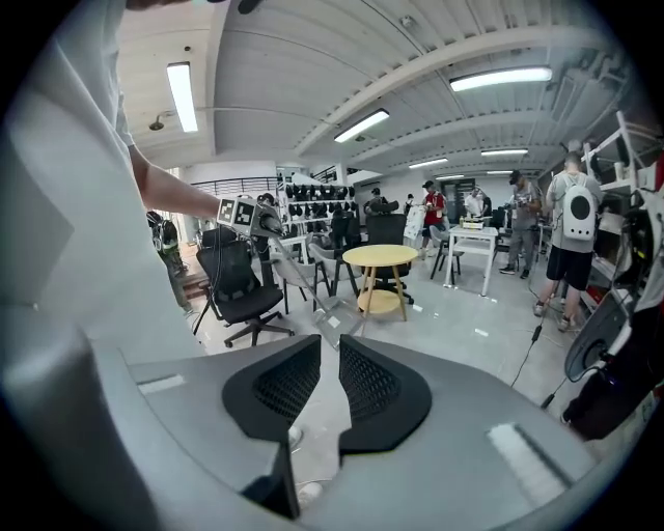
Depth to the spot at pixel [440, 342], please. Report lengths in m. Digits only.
1.03
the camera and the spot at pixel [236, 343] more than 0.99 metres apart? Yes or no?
yes
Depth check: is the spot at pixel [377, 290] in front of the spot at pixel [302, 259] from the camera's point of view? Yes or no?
yes
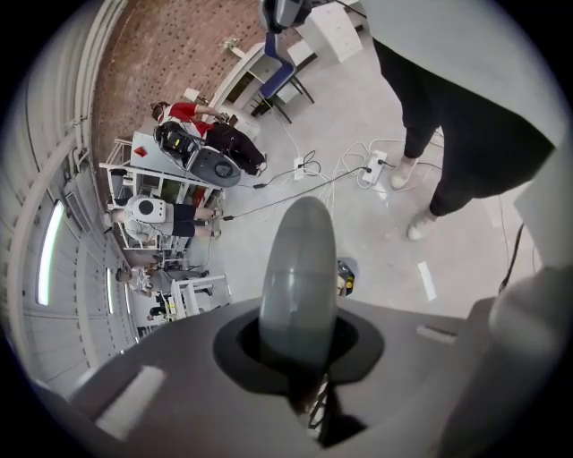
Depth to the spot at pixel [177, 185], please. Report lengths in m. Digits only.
1.91
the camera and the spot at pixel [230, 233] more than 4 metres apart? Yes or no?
no
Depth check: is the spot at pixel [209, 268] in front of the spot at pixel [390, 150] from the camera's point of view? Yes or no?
no
